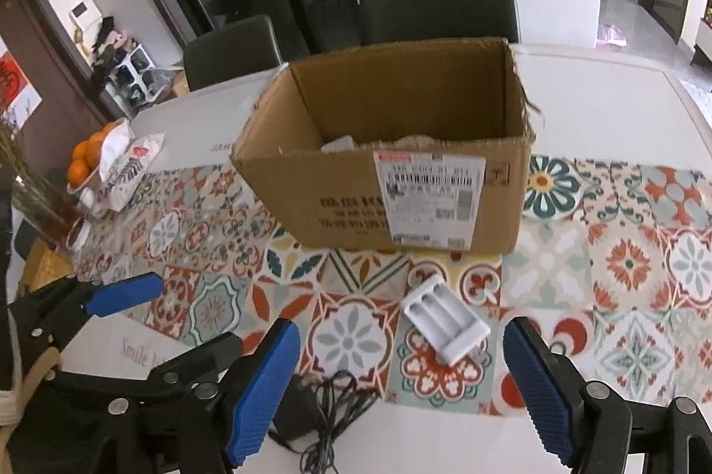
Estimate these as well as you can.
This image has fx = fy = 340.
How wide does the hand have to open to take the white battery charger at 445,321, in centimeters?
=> About 4.7 centimeters across.
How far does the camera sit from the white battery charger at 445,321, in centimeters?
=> Approximately 29.3 centimeters.
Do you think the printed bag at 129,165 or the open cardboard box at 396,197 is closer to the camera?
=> That would be the open cardboard box.
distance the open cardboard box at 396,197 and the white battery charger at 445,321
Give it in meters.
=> It comes to 0.119 meters.
